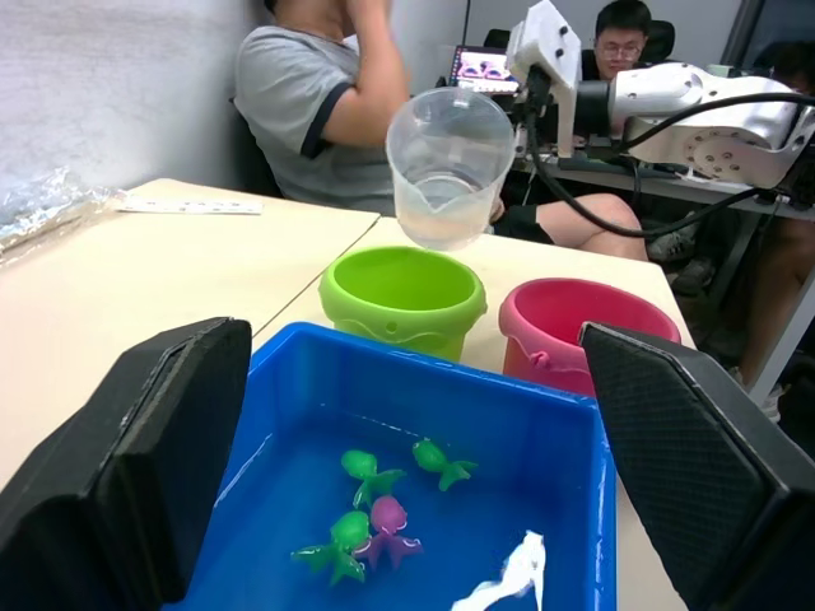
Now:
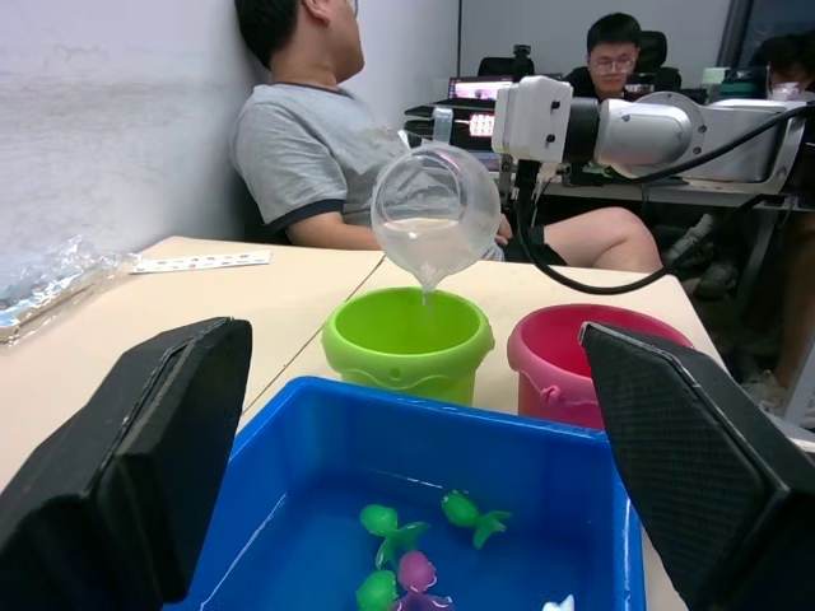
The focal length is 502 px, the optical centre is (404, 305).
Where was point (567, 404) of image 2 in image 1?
[554, 369]
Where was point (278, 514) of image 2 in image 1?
[266, 452]
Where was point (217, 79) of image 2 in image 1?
[220, 18]
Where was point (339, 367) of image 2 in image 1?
[335, 316]
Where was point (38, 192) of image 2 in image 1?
[27, 115]
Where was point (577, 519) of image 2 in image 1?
[552, 477]
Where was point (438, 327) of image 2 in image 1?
[431, 289]
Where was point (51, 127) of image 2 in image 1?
[43, 48]
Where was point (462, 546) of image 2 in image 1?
[442, 494]
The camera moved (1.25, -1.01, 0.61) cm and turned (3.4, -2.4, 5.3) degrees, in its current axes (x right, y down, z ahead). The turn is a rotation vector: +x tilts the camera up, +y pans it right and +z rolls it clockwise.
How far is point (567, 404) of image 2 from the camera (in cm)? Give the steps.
In image 1: (554, 369)
Lens distortion: small
Without the rotation = (554, 369) rotated by (-3.4, 2.4, -5.3) degrees = (585, 385)
Disparity in y = 385 - 404 = -19 px
Pixels from centre = 385 - 305 = 80 px
Depth = (focal length * move down - pixels from centre * move ahead) / disparity = (502 * (-1.01) - 80 * 0.61) / (-19) = (-507.02 - 48.8) / (-19) = -555.82 / (-19) = 29.3 cm
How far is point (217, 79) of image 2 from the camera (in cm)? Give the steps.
In image 1: (220, 18)
Lens distortion: small
Without the rotation = (220, 18) rotated by (-3.4, 2.4, -5.3) degrees = (225, 76)
Disparity in x = 225 - 217 = 8 px, too small to triangulate
Estimated depth ~ 88.5 cm
